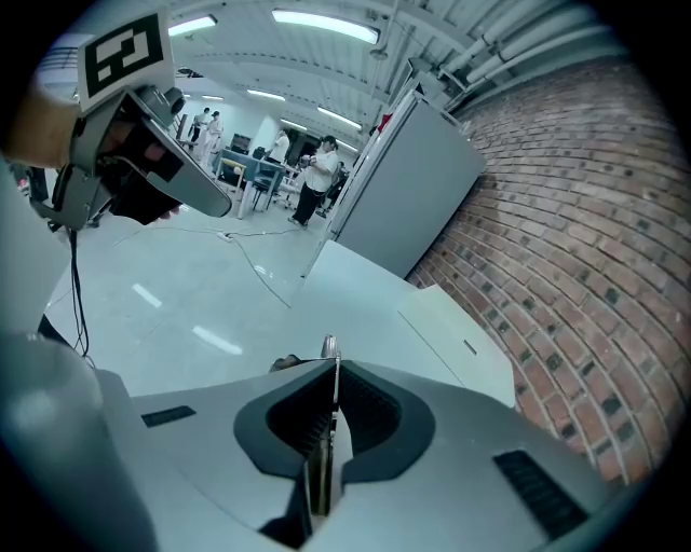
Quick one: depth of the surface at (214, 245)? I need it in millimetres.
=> 1290 millimetres
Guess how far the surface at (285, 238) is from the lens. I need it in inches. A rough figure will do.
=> 82 inches
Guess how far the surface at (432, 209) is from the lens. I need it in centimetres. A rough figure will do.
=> 78 centimetres
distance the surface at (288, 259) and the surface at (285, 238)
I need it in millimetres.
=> 489 millimetres
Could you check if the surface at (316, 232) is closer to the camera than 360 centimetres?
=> yep
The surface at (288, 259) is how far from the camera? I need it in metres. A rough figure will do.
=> 1.75 metres
